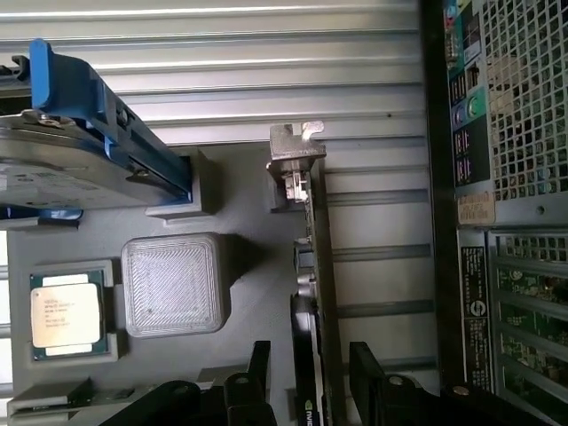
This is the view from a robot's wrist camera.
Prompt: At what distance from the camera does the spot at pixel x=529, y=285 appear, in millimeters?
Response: 225 mm

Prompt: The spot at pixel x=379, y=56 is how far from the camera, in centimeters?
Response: 25.5 cm

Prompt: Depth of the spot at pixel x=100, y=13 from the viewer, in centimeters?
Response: 25.3 cm

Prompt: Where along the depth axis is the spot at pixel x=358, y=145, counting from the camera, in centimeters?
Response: 25.2 cm

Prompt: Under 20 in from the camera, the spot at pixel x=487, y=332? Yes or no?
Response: yes

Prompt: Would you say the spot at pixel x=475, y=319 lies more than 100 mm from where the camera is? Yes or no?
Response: yes

